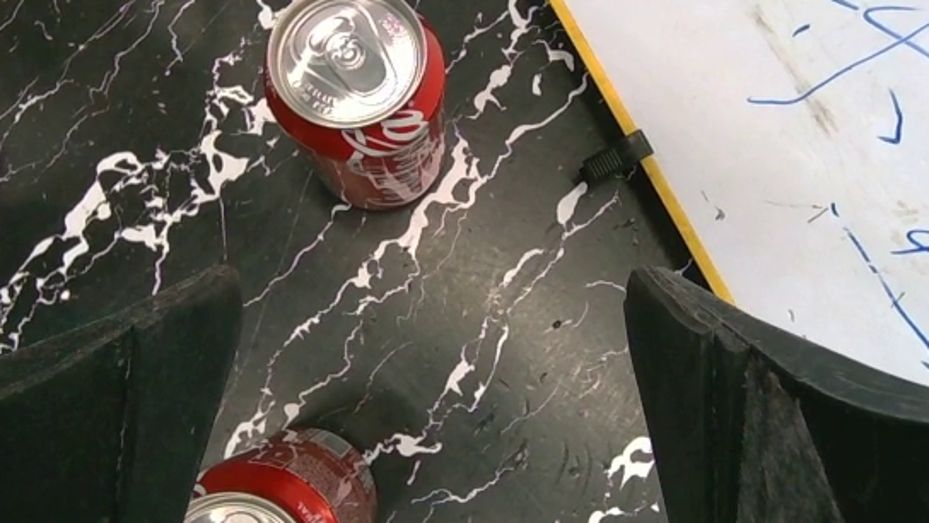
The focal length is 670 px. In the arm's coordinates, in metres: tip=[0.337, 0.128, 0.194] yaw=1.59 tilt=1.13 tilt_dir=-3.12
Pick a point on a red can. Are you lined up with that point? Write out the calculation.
Red can: at (352, 96)
Where the gripper would land if it went straight down: (441, 330)
Error right in the image ≈ -0.030 m
Error up in the image ≈ 0.069 m
Image right, in the arm's axes = (cos(yaw), sin(yaw)) = (cos(1.59), sin(1.59)) = (-0.019, 1.000)
Image up, in the arm's axes = (-sin(yaw), cos(yaw)) = (-1.000, -0.019)
Move = error right × image right + error up × image up = -0.030 × (-0.019, 1.000) + 0.069 × (-1.000, -0.019) = (-0.068, -0.031) m
Target = tip + move = (0.337, 0.128) + (-0.068, -0.031) = (0.269, 0.097) m
Distance to move = √((-0.068)² + (-0.031)²) = 0.075 m
Lined up (within 0.02 m)? 0.075 ≥ 0.02, so no
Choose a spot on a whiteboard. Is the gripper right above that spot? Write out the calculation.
Whiteboard: at (830, 43)
Where the gripper would land if it went straight down: (441, 330)
Error right in the image ≈ 0.160 m
Error up in the image ≈ 0.111 m
Image right, in the arm's axes = (cos(yaw), sin(yaw)) = (cos(1.59), sin(1.59)) = (-0.019, 1.000)
Image up, in the arm's axes = (-sin(yaw), cos(yaw)) = (-1.000, -0.019)
Move = error right × image right + error up × image up = 0.160 × (-0.019, 1.000) + 0.111 × (-1.000, -0.019) = (-0.114, 0.158) m
Target = tip + move = (0.337, 0.128) + (-0.114, 0.158) = (0.223, 0.286) m
Distance to move = √((-0.114)² + 0.158²) = 0.195 m
Lined up (within 0.02 m)? 0.195 ≥ 0.02, so no
